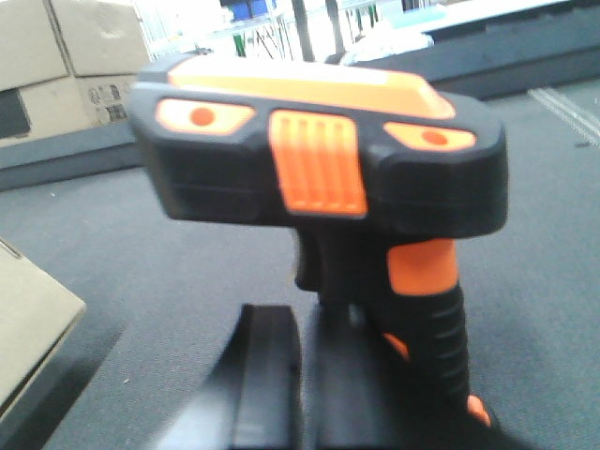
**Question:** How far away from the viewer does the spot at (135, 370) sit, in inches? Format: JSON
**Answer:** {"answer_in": 12.5}

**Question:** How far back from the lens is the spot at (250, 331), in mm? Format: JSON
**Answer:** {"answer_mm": 100}

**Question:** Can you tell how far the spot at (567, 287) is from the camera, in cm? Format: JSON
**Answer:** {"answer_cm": 28.6}

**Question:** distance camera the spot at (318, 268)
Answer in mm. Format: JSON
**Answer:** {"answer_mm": 154}

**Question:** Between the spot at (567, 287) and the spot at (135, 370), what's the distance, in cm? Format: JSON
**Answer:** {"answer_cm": 28.5}

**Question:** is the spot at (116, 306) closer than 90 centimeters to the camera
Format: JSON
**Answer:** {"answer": true}

